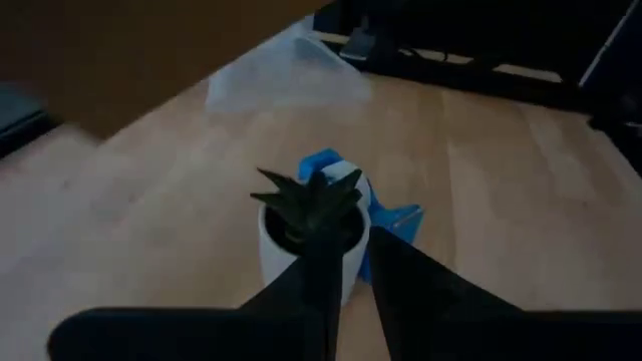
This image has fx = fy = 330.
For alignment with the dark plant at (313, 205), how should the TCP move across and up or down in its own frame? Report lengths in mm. 17 millimetres to the left and 30 millimetres down
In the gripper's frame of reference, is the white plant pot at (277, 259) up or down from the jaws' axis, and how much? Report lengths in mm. 57 millimetres down
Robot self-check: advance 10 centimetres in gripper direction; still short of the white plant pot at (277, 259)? No
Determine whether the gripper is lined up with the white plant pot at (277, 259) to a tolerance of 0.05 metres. No
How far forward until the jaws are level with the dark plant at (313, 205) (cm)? 9.7 centimetres
